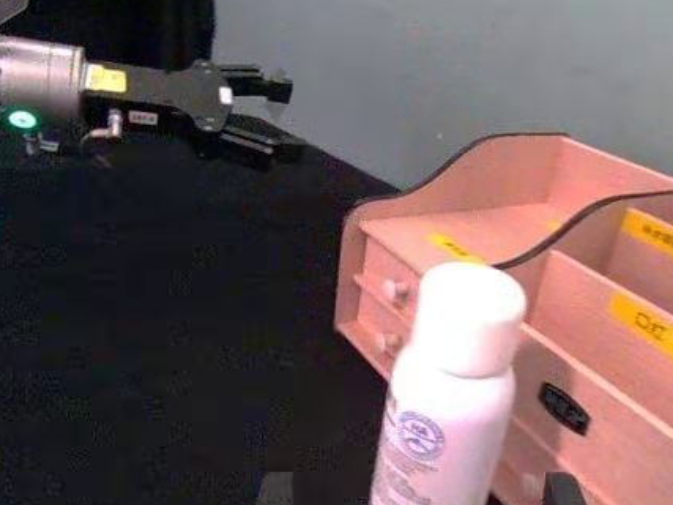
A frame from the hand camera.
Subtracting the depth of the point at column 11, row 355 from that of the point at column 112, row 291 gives 3.1 in.
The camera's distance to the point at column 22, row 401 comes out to 13.8 in.
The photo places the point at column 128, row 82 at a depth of 17.5 in.
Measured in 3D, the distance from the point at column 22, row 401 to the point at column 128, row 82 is 8.7 in.
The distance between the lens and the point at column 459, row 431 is 7.8 in.
